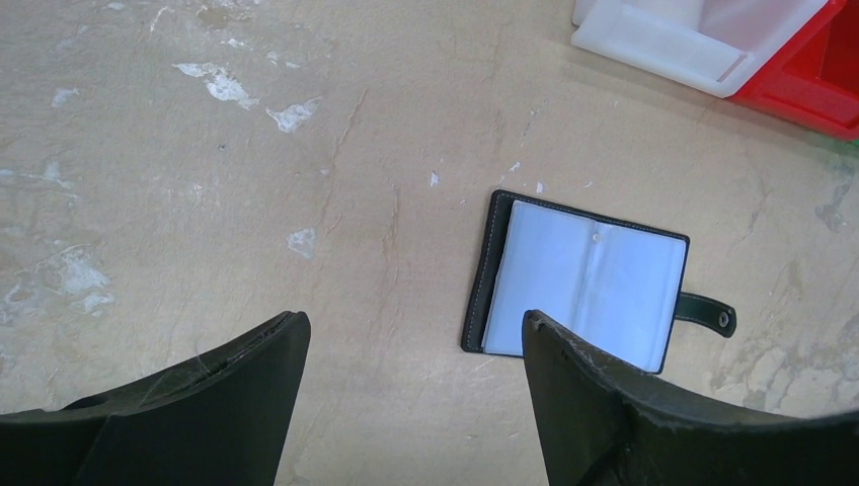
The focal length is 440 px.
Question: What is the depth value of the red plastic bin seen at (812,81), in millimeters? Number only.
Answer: 274

